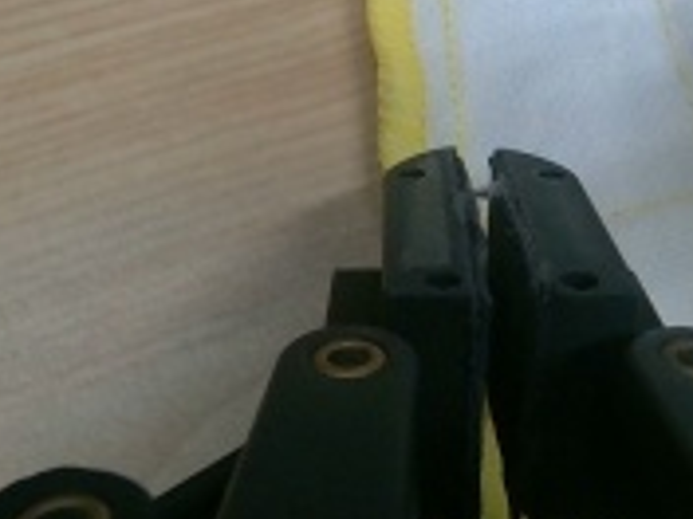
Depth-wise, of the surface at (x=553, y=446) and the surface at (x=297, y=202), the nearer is the surface at (x=553, y=446).
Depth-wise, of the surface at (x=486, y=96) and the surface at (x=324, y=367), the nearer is the surface at (x=324, y=367).
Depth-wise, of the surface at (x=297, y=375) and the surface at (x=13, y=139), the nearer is the surface at (x=297, y=375).
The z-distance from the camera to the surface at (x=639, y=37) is 12.9 centimeters.
